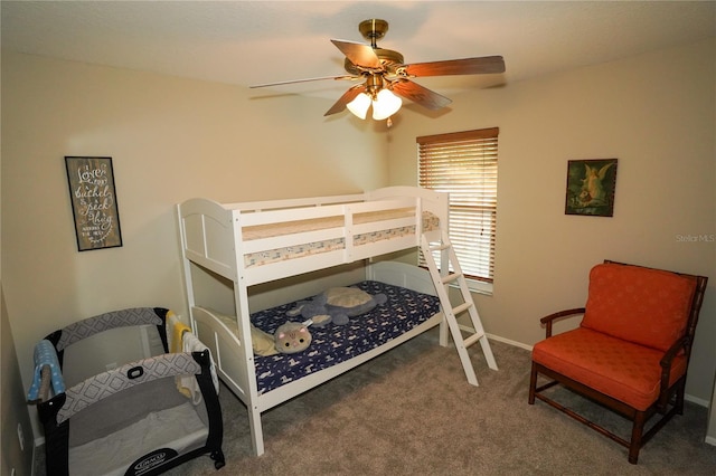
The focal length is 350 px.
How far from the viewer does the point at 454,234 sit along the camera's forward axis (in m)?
3.80

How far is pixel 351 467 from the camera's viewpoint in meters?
2.06

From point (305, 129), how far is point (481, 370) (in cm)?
276

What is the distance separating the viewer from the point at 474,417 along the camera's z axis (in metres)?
2.45

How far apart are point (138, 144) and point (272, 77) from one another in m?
1.10

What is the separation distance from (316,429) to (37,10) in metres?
2.74

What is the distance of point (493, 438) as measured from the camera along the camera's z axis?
7.38ft

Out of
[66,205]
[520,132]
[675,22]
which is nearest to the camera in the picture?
[675,22]

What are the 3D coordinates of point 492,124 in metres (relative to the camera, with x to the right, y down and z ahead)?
(1.27, -1.07, 3.31)

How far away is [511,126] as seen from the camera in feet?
10.5

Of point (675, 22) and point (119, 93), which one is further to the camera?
point (119, 93)

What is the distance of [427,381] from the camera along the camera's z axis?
2885 mm

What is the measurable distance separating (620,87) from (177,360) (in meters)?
3.48

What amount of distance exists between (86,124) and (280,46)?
4.58ft

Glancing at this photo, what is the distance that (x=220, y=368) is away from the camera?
8.41ft

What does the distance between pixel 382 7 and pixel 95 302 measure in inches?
103

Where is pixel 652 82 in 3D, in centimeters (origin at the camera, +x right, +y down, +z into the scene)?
(206, -109, 245)

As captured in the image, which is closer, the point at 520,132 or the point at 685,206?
the point at 685,206

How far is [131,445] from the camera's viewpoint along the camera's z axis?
2.12 meters

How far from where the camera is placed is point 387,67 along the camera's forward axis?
5.58ft

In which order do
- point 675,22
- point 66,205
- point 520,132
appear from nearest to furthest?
point 675,22, point 66,205, point 520,132

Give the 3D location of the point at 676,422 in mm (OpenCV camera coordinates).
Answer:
(2126, 1237, 2350)
